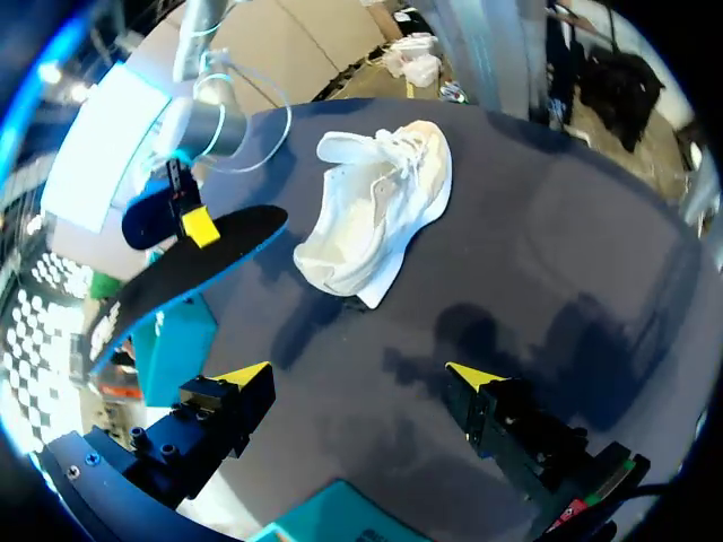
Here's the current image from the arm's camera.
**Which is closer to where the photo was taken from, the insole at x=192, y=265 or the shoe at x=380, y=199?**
Pretty sure it's the insole.

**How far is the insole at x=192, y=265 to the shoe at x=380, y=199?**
Somewhere around 7.1 inches.

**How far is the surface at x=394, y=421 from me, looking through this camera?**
Around 10.0 inches.

